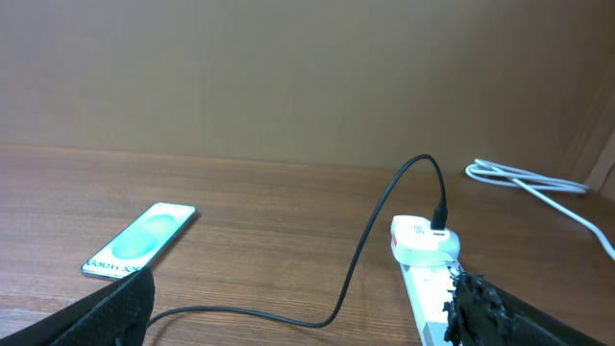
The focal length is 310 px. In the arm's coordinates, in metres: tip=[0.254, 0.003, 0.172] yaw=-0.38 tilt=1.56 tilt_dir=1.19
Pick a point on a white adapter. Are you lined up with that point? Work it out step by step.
White adapter: at (422, 239)
Going straight down, the gripper lands: below the picture
Error right in the picture ≈ 0.133 m
Error up in the picture ≈ 0.203 m
Picture right, in the arm's axes = (cos(yaw), sin(yaw)) = (cos(-0.38), sin(-0.38)) = (0.929, -0.371)
Picture up, in the arm's axes = (-sin(yaw), cos(yaw)) = (0.371, 0.929)
Move = error right · picture right + error up · picture up = 0.133 · (0.929, -0.371) + 0.203 · (0.371, 0.929) = (0.199, 0.139) m
Goal = tip + move = (0.254, 0.003) + (0.199, 0.139) = (0.453, 0.142) m
Distance to move = √(0.199² + 0.139²) = 0.243 m
Lined up (within 0.02 m)? 0.243 ≥ 0.02, so no
